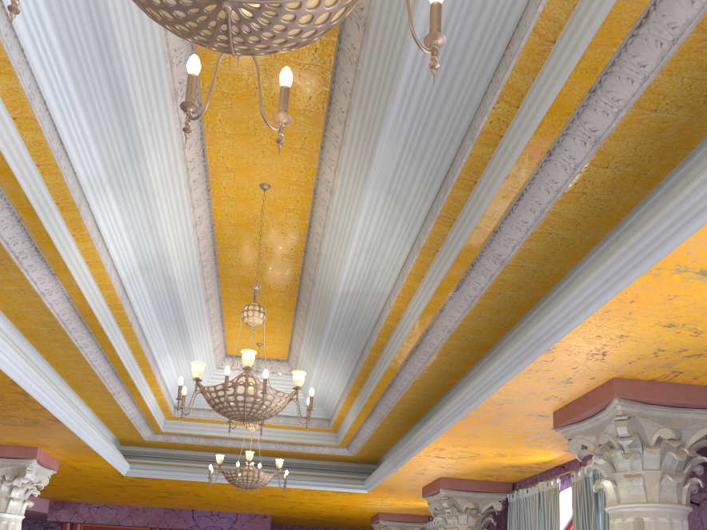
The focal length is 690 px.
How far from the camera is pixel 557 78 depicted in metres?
3.46

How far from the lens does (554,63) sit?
3.50m

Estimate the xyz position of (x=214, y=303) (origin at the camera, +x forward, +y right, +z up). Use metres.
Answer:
(8.22, -1.64, -0.45)

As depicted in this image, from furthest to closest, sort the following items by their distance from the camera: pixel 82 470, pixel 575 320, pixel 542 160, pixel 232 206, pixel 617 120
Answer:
pixel 82 470 > pixel 232 206 > pixel 575 320 > pixel 542 160 > pixel 617 120

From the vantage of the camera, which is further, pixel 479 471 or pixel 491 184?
pixel 479 471

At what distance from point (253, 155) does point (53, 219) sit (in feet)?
5.41

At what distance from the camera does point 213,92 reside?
519 centimetres

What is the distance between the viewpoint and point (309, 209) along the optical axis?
6483mm

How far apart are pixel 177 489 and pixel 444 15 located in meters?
10.1

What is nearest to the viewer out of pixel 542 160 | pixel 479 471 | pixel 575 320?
pixel 542 160

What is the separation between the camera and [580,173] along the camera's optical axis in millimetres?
3837

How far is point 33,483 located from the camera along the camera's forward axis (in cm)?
895

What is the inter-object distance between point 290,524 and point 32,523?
6572mm

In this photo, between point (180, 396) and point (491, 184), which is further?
point (180, 396)

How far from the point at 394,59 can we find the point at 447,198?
918 mm

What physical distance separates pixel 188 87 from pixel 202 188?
4.00m

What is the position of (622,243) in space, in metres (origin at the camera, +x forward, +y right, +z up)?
(3.67, 1.37, 0.09)

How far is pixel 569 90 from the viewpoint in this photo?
3457mm

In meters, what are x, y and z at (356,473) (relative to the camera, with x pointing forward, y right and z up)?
(11.50, 0.07, -3.56)

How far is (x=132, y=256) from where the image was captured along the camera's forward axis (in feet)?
20.4

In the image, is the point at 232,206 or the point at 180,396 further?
the point at 232,206

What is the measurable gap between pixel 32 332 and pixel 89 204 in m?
1.82

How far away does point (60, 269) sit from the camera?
17.5 feet
